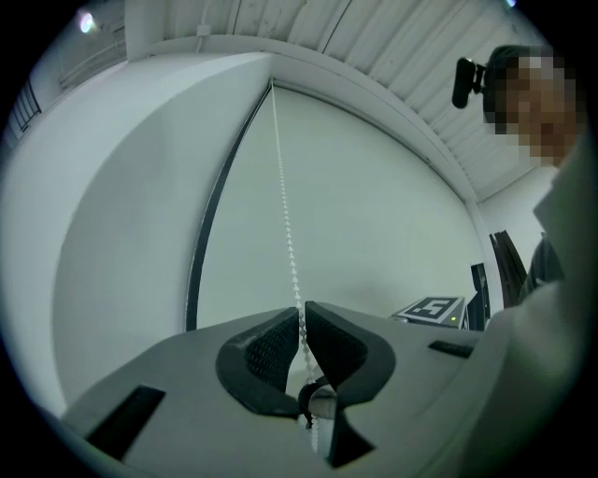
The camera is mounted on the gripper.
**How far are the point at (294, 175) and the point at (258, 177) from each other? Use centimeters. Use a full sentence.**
The point at (294, 175) and the point at (258, 177) sit about 10.0 cm from each other.

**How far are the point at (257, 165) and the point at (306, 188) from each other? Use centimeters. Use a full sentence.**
The point at (257, 165) and the point at (306, 188) sit about 14.0 cm from each other.

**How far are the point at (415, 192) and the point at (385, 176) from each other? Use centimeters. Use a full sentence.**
The point at (415, 192) and the point at (385, 176) sit about 25.9 cm from each other.

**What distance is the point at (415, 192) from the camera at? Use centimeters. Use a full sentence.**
From the look of it, the point at (415, 192) is 63.0 cm from the camera.

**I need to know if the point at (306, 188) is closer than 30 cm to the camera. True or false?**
false

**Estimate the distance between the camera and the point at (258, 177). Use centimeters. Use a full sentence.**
The point at (258, 177) appears at a camera distance of 32.4 cm.

